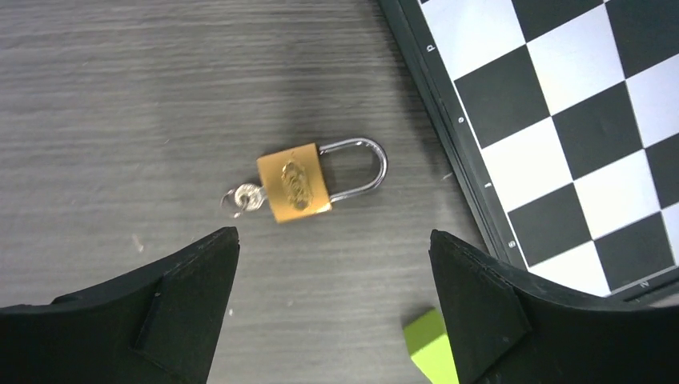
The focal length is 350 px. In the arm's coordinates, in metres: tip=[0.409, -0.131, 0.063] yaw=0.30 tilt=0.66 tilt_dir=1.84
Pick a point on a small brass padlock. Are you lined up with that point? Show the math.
Small brass padlock: at (295, 182)
Spot straight below the gripper: (331, 208)
Gap right in the image ≈ -0.019 m
Gap up in the image ≈ 0.017 m
Image right, in the arm's axes = (cos(yaw), sin(yaw)) = (cos(0.30), sin(0.30)) = (0.955, 0.296)
Image up, in the arm's axes = (-sin(yaw), cos(yaw)) = (-0.296, 0.955)
Move = gap right * image right + gap up * image up = -0.019 * (0.955, 0.296) + 0.017 * (-0.296, 0.955) = (-0.023, 0.011) m
Goal = tip + move = (0.409, -0.131) + (-0.023, 0.011) = (0.386, -0.120) m
Distance to move = sqrt((-0.023)^2 + 0.011^2) = 0.025 m
Lined up (within 0.02 m)? 0.025 >= 0.02, so no
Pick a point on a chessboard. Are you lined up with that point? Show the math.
Chessboard: at (472, 152)
Spot straight below the gripper: (331, 208)
Gap right in the image ≈ 0.068 m
Gap up in the image ≈ 0.034 m
Image right, in the arm's axes = (cos(yaw), sin(yaw)) = (cos(0.30), sin(0.30)) = (0.955, 0.296)
Image up, in the arm's axes = (-sin(yaw), cos(yaw)) = (-0.296, 0.955)
Move = gap right * image right + gap up * image up = 0.068 * (0.955, 0.296) + 0.034 * (-0.296, 0.955) = (0.055, 0.053) m
Goal = tip + move = (0.409, -0.131) + (0.055, 0.053) = (0.464, -0.078) m
Distance to move = sqrt(0.055^2 + 0.053^2) = 0.076 m
Lined up (within 0.02 m)? 0.076 >= 0.02, so no
